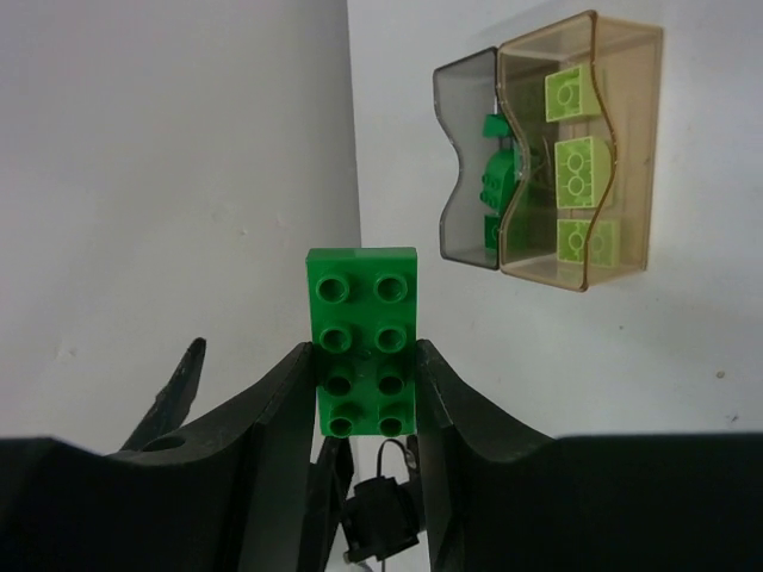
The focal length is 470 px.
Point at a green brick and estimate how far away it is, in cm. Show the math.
Pixel: (570, 95)
Edge pixels: (546, 99), (593, 88)
Size in the image = √((593 − 546)² + (99 − 88)²) = 48 px
Actual size ≈ 3.3 cm
Distance from the camera = focal length × actual size / size in the image = 470 × 3.3 / 48 = 32.3 cm
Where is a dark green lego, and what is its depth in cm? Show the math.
Pixel: (361, 286)
Edge pixels: (314, 342), (414, 342)
Size in the image = 414 − 314 = 100 px
Actual size ≈ 3.0 cm
Distance from the camera = focal length × actual size / size in the image = 470 × 3.0 / 100 = 14.1 cm
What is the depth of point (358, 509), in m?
0.533
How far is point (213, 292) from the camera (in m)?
0.730
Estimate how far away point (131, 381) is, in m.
0.693
